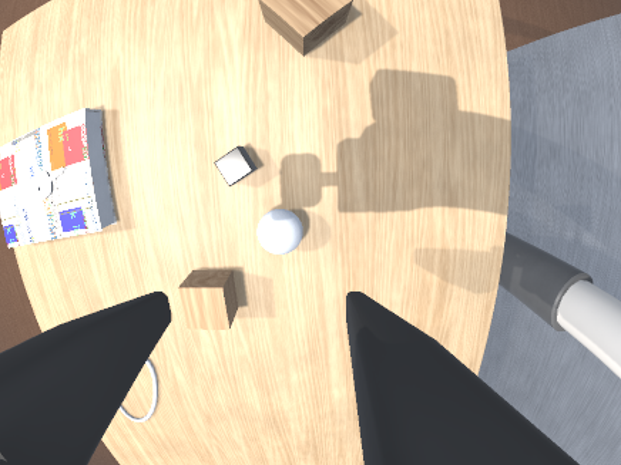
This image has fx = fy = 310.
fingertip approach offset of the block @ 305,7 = 11.8 cm
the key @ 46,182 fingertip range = 28.9 cm
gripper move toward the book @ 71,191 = left 21.8 cm, up 4.4 cm, forward 13.2 cm
